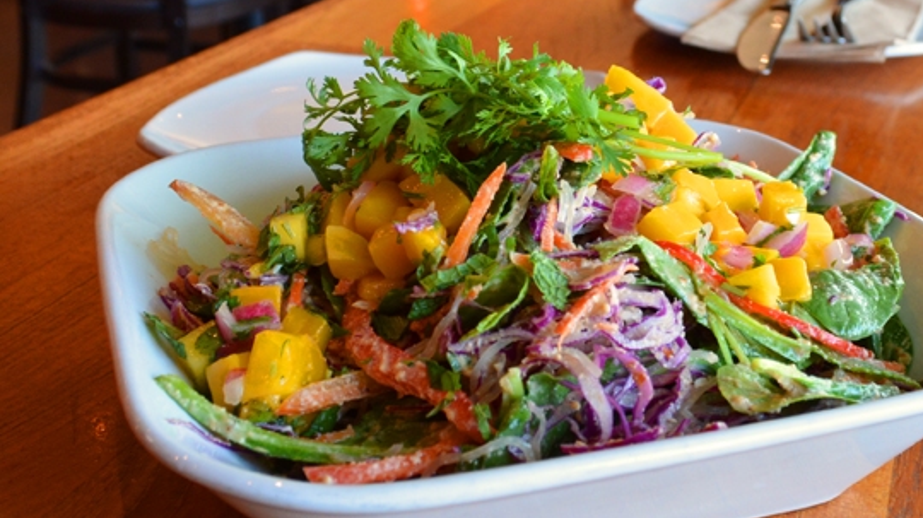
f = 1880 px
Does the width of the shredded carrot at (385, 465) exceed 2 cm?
No
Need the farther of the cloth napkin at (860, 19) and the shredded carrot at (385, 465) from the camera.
The cloth napkin
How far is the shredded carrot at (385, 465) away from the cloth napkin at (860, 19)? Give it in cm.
45.8 cm
